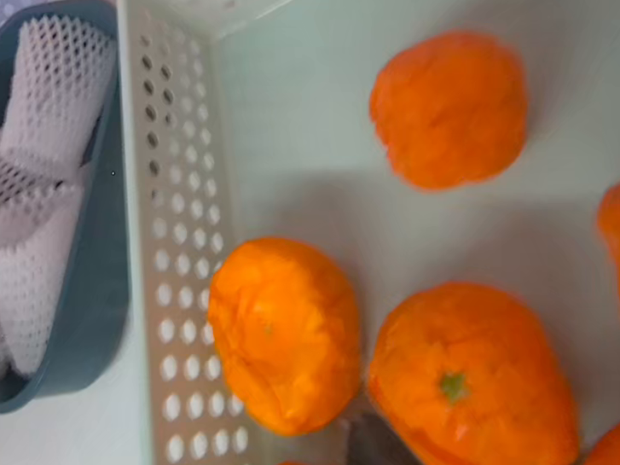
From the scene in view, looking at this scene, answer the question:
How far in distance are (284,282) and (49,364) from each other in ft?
0.493

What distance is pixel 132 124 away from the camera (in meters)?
0.278

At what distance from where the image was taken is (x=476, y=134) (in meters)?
0.241

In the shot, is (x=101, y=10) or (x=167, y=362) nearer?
(x=167, y=362)

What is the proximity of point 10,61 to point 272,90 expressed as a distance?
23.2 cm

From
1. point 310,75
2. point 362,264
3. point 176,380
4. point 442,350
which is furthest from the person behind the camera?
point 310,75

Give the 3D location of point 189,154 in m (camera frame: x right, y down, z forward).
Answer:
(-0.068, -0.040, 0.314)

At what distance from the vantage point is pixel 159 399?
25.2 centimetres

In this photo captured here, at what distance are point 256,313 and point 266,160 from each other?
0.097 meters

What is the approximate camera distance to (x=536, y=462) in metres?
0.219

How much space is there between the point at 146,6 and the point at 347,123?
13.1 centimetres

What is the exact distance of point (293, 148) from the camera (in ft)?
1.067

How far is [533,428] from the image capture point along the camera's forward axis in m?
0.215

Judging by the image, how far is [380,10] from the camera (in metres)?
0.316

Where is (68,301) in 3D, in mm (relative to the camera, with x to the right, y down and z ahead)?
(-134, 37, 308)

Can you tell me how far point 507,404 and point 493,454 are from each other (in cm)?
1.6

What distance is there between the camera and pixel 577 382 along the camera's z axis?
25.7cm

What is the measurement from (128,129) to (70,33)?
0.135 metres

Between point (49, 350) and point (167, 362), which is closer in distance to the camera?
point (167, 362)

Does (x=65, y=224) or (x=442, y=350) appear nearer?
(x=442, y=350)

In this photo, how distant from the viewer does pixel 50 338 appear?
30.6cm

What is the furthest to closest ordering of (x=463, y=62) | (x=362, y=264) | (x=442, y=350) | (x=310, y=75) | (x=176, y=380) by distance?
(x=310, y=75), (x=362, y=264), (x=176, y=380), (x=463, y=62), (x=442, y=350)

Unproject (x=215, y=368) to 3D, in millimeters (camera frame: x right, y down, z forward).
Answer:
(-48, 60, 287)
